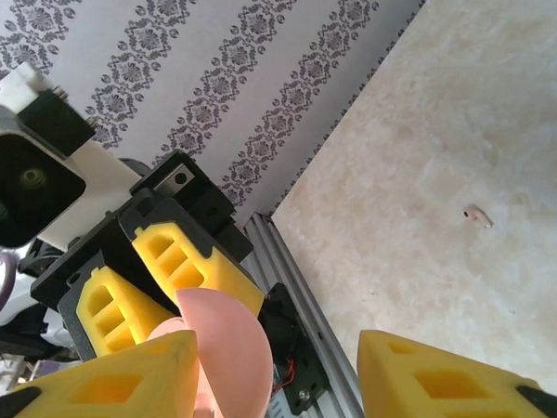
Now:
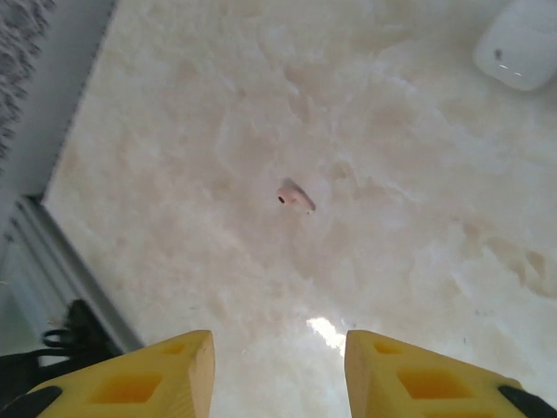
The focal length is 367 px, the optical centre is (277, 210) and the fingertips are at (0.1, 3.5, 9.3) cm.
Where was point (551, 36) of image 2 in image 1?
out of view
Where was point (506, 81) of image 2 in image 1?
out of view
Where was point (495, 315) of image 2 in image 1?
out of view
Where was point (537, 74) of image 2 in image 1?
out of view
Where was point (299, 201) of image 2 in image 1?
[479, 219]
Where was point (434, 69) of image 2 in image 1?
out of view
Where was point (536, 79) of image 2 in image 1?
out of view
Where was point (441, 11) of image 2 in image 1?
out of view
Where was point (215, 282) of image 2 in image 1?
[397, 275]
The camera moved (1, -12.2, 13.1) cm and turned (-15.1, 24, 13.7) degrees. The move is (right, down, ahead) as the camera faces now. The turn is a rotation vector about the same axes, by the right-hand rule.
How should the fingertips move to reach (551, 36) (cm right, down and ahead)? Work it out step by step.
Match in image 1: out of view, so can't triangulate
Estimated depth ≈ 19.0 cm
Right of the camera ≈ 14.4 cm
Down from the camera ≈ -9.1 cm
Offset = (right, down, depth) - fingertips = (14.4, -9.1, 19.0) - (0.1, 3.5, 9.3) = (14.3, -12.6, 9.7) cm
Would the fingertips close on that exact spot? no
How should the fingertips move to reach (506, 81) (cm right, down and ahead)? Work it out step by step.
Match in image 1: out of view, so can't triangulate
Estimated depth ≈ 20.6 cm
Right of the camera ≈ 13.0 cm
Down from the camera ≈ -7.3 cm
Offset = (right, down, depth) - fingertips = (13.0, -7.3, 20.6) - (0.1, 3.5, 9.3) = (12.9, -10.8, 11.3) cm
Would the fingertips close on that exact spot? no
